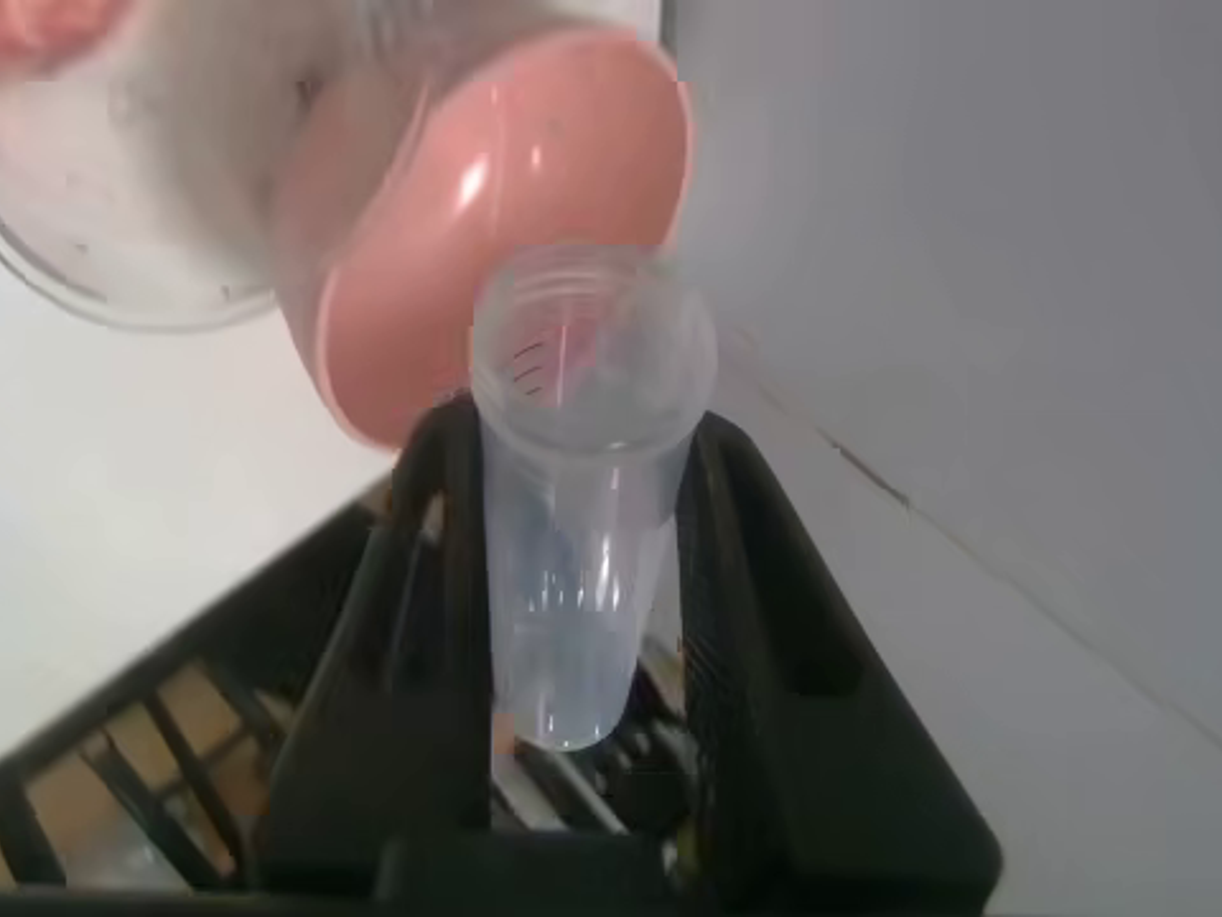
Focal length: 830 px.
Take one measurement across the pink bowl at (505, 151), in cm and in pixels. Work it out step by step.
True size ≈ 12.7 cm
Opposite edges: (290, 325), (651, 45)
Size in the image = sqrt((651 - 290)^2 + (325 - 45)^2) = 457 px
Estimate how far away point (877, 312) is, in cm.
34.6
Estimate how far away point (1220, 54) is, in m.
0.199
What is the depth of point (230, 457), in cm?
33.9
